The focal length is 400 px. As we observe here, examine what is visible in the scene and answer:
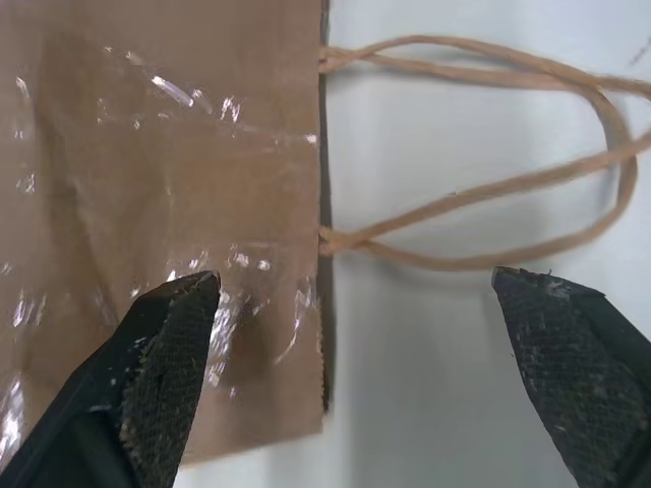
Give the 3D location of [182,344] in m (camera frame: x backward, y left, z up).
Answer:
(-0.077, 0.028, -0.019)

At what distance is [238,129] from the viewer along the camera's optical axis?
0.13 m

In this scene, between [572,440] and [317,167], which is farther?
[317,167]

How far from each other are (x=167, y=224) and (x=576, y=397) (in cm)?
11.0

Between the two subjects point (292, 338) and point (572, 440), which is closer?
point (572, 440)

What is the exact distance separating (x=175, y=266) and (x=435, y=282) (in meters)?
0.08

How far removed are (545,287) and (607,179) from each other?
0.156ft

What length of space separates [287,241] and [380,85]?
0.06m

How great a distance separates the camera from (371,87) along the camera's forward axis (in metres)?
0.14

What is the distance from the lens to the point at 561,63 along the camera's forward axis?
115mm

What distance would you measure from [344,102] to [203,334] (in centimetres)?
8.9

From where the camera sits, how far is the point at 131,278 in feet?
0.38

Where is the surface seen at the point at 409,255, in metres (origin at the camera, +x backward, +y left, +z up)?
(-0.121, -0.025, -0.003)

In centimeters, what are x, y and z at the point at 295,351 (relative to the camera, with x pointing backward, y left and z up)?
(-12.2, 0.9, -3.2)

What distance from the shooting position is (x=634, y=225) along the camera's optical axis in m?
0.10

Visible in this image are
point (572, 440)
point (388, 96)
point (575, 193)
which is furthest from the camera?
point (388, 96)

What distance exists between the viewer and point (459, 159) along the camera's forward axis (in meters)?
0.12

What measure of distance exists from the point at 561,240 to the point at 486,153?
32 mm

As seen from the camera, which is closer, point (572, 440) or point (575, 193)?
point (572, 440)

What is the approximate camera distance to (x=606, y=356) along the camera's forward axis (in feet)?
0.21

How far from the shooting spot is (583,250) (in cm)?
10.6

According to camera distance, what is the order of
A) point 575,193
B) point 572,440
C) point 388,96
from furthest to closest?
point 388,96
point 575,193
point 572,440

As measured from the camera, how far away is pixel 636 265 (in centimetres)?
10.0
